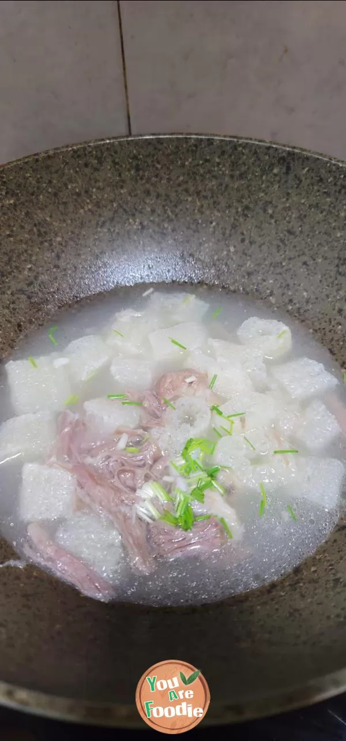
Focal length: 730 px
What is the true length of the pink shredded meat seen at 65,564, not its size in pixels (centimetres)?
5.8 centimetres
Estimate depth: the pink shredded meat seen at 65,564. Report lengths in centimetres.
39.8 centimetres
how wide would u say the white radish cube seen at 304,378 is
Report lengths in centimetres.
2.9 centimetres
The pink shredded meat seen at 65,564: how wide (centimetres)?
1.5 centimetres
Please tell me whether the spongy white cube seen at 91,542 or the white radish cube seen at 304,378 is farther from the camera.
the white radish cube
